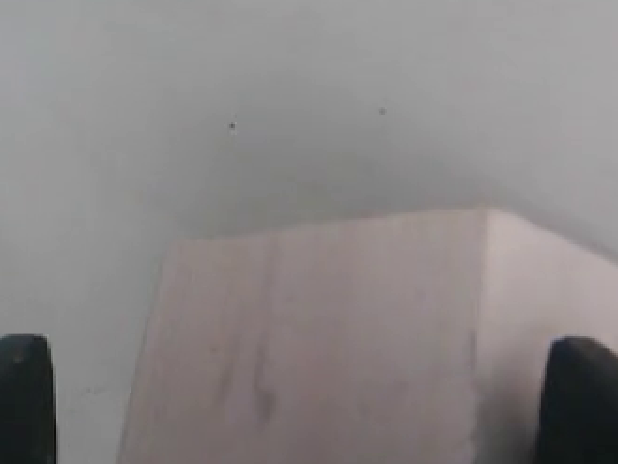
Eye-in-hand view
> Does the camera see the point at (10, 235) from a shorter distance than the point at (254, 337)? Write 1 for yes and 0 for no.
0
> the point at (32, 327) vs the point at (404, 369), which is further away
The point at (32, 327).
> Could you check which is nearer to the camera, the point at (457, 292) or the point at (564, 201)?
The point at (457, 292), it seems.
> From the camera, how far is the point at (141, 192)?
34.0 cm from the camera.
